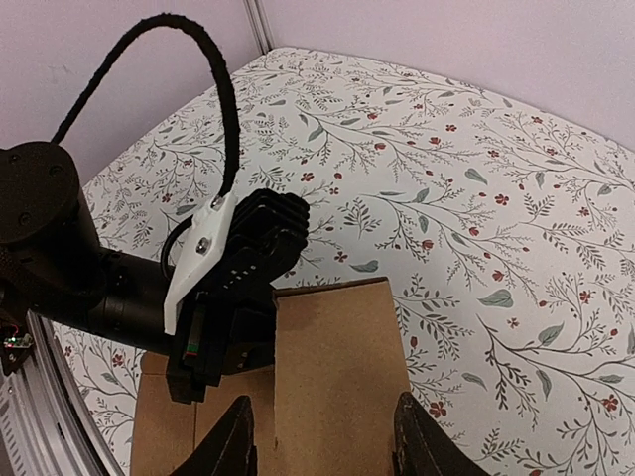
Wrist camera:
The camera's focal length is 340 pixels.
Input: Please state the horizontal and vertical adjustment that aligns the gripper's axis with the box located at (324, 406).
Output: 0.001 m to the right; 0.029 m down
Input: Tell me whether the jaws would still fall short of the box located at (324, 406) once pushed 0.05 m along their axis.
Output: no
